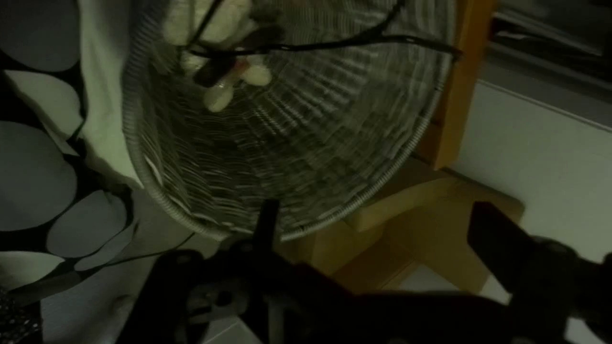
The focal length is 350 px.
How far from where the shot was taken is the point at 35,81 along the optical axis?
32.9cm

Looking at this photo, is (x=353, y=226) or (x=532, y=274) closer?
(x=532, y=274)

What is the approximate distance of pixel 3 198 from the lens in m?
0.32

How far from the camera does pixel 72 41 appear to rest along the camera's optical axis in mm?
342

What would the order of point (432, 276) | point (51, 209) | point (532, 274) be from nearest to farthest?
1. point (532, 274)
2. point (51, 209)
3. point (432, 276)

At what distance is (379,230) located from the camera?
6.156 ft

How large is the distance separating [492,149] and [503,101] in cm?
20.8

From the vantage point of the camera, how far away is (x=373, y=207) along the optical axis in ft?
4.06

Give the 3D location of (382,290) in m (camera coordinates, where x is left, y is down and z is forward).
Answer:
(-0.365, 0.577, 1.730)

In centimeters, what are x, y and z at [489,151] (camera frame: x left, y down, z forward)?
(-74.7, -9.0, 144.3)

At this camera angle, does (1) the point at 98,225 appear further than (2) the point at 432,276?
No

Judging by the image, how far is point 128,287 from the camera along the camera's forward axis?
1.50m

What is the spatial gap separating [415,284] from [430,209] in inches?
19.65

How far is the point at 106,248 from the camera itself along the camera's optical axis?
0.48m

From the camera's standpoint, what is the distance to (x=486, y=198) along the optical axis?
57.79 inches

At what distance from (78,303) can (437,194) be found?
1.51 meters

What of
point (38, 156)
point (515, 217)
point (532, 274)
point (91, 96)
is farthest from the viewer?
point (515, 217)

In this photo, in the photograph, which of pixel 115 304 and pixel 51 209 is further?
pixel 115 304

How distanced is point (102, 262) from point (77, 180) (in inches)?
8.07

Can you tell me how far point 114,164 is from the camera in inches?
19.10

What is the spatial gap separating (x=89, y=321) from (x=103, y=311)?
0.199 ft

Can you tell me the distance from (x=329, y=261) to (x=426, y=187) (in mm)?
584

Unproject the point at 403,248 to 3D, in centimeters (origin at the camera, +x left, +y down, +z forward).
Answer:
(-50.1, 39.4, 184.8)
